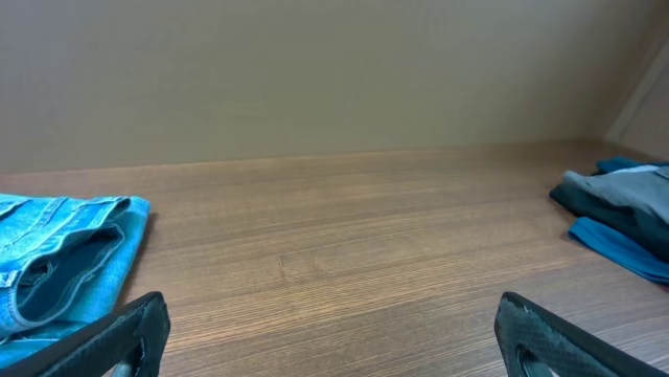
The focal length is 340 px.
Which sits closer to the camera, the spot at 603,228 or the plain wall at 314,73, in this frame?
The spot at 603,228 is nearer the lens.
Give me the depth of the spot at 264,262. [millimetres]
Maybe 374 mm.
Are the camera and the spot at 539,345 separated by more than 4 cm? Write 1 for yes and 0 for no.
1
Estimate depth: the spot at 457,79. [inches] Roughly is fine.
It's about 26 in away.
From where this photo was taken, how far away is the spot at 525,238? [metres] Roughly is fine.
It's 0.46 m away.
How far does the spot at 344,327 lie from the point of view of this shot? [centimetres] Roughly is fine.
Approximately 31 cm.
